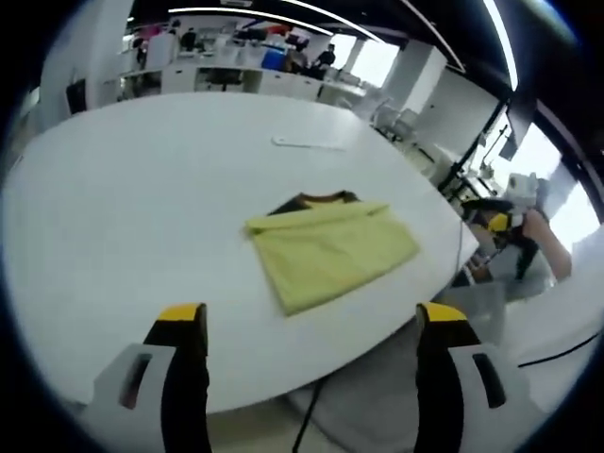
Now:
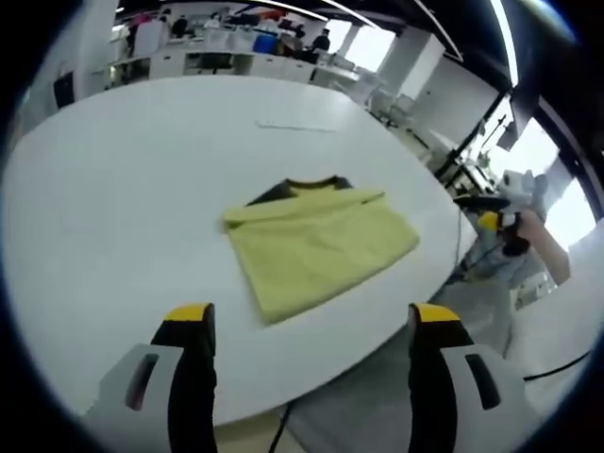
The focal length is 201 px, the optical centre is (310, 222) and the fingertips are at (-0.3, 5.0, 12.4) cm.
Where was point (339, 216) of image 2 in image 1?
[348, 226]
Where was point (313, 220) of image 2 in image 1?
[326, 229]
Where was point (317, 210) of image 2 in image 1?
[329, 221]
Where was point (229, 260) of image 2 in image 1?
[252, 263]
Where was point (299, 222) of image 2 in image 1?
[314, 230]
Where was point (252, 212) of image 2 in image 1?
[273, 221]
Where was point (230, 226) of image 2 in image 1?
[255, 232]
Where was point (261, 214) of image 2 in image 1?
[281, 223]
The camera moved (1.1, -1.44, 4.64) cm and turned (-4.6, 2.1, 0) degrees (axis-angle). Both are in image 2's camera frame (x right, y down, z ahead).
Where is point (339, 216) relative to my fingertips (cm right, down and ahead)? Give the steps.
In image 1: (348, 226)
Lens distortion: small
With the camera's turn undone = (348, 226) rotated by (4.6, -2.1, 0) degrees = (340, 210)
Shift in y = 210 - 216 = -6 px, too small to triangulate
Depth ≈ 37.4 cm
Right of the camera ≈ 5.5 cm
Down from the camera ≈ -1.0 cm
From the fingertips = (right, down, depth) - fingertips = (5.5, -1.0, 37.4) - (-0.3, 5.0, 12.4) = (5.8, -6.0, 25.0) cm
Between the fingers? no
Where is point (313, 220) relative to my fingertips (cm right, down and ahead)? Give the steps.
In image 1: (326, 229)
Lens distortion: small
With the camera's turn undone = (326, 229) rotated by (4.6, -2.1, 0) degrees = (319, 213)
Shift in y = 213 - 220 = -7 px, too small to triangulate
Depth ≈ 34.5 cm
Right of the camera = (x - centre x) × depth / focal length = (313 - 310) × 34.5 / 201 = 0.5 cm
Down from the camera = (y - centre y) × depth / focal length = (220 - 222) × 34.5 / 201 = -0.3 cm
From the fingertips = (right, down, depth) - fingertips = (0.5, -0.3, 34.5) - (-0.3, 5.0, 12.4) = (0.8, -5.3, 22.1) cm
Between the fingers? no
